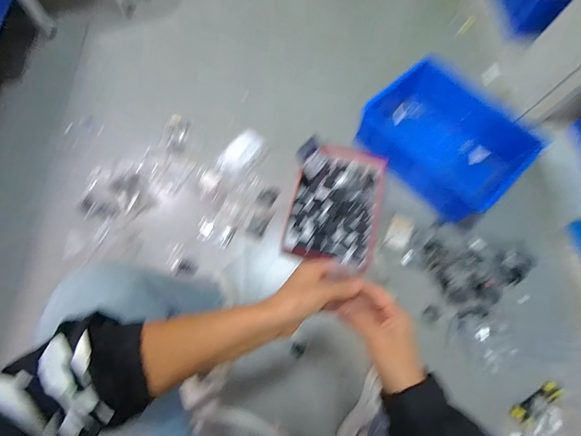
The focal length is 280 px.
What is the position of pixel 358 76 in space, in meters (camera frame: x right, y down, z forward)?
(0.343, -0.715, 1.392)

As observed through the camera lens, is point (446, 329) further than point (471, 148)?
No

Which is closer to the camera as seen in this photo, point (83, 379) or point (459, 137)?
point (83, 379)

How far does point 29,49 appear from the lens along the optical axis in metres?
0.908

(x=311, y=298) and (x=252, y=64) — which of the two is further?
(x=252, y=64)

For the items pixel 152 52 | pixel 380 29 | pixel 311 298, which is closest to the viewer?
pixel 311 298

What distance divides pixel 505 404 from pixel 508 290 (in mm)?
265

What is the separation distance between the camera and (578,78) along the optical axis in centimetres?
69.9

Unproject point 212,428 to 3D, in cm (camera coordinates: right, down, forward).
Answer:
(-17.1, 46.1, 60.5)

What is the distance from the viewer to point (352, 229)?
77.4 centimetres

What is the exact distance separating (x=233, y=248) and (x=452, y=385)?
61.9 centimetres

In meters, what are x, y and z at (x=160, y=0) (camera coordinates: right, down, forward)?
(-0.540, -0.898, 1.141)

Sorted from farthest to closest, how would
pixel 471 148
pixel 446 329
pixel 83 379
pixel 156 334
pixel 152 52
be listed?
pixel 152 52 → pixel 471 148 → pixel 446 329 → pixel 156 334 → pixel 83 379

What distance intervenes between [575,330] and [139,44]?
1.667 meters

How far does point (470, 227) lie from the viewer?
0.749 m

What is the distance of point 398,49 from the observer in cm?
129.7

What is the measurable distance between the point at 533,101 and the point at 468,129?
7.66 inches

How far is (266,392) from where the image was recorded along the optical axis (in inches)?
25.61

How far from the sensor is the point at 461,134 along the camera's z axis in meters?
0.858

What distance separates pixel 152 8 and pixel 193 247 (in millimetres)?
1050

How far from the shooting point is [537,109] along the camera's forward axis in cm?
80.1

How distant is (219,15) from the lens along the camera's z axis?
1.267m

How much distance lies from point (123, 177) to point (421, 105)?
0.920 metres
